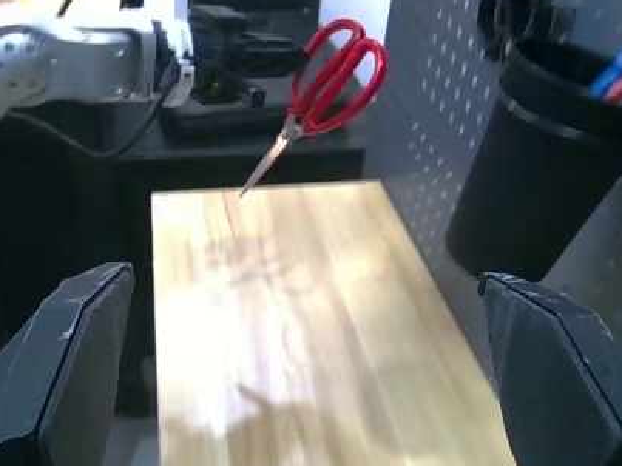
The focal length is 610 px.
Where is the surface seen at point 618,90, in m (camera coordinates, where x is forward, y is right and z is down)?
(0.286, 0.136, -0.063)

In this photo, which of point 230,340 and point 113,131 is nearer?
point 230,340

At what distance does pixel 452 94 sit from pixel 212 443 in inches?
15.29

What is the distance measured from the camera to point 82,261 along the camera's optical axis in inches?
42.46

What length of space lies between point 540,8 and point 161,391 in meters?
0.406

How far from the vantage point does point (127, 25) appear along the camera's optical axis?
0.374 meters

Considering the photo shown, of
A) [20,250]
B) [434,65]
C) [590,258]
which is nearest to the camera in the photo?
[590,258]

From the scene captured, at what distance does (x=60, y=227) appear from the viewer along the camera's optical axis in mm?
1024

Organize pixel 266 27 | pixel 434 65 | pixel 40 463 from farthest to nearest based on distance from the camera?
pixel 266 27, pixel 434 65, pixel 40 463

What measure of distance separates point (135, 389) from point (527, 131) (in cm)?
99.9

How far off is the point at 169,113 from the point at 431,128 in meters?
0.550

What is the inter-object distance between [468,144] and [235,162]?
0.553m

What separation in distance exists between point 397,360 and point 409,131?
0.275 metres

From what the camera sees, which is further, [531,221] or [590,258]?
[590,258]

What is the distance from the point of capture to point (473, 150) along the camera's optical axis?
566mm

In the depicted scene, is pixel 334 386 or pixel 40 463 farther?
pixel 334 386

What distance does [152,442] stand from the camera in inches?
45.03

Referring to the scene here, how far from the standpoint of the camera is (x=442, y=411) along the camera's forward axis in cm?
52.9

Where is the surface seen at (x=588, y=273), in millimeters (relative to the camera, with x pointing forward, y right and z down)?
(424, 185, 28)

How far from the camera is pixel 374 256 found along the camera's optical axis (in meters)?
0.687

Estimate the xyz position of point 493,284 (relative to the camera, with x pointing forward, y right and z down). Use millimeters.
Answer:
(123, 35, 10)

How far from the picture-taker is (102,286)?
110mm

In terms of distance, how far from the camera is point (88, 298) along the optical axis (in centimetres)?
10.2
